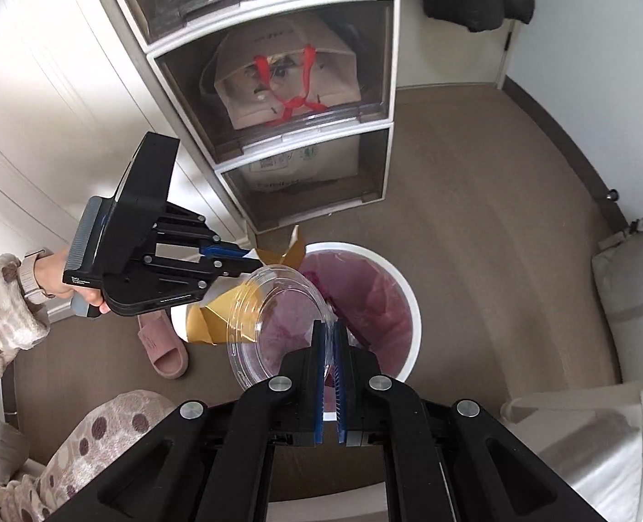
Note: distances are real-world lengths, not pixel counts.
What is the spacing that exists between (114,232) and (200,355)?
2.025 ft

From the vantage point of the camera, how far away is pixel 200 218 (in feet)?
0.83

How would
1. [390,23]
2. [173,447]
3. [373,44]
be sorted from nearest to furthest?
[173,447] → [390,23] → [373,44]

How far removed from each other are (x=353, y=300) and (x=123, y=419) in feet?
1.42

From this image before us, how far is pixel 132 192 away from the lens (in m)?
0.13

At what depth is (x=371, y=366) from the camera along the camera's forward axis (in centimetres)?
9.1

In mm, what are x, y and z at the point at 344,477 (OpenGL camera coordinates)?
(51, -497, -503)

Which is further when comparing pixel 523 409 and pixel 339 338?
pixel 523 409

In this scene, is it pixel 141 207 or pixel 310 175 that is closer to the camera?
pixel 141 207

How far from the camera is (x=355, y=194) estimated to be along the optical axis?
2.554 feet

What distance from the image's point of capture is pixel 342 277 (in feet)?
1.58

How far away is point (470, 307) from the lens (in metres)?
0.63

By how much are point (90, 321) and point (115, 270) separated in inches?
36.36

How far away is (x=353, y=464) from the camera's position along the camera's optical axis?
20.28 inches

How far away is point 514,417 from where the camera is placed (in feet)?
1.38

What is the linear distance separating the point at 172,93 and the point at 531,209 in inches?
38.89

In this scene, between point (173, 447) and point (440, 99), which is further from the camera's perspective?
point (440, 99)

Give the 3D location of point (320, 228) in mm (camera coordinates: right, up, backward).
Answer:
(-4, 91, -774)

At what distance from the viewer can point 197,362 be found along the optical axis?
0.66m

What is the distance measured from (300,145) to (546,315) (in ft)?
2.50

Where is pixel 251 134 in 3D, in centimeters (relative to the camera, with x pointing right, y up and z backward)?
(-14.5, 25.9, -52.3)

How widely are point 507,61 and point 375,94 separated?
99.4cm

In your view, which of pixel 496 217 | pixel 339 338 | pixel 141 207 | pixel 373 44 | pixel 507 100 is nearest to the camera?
pixel 339 338
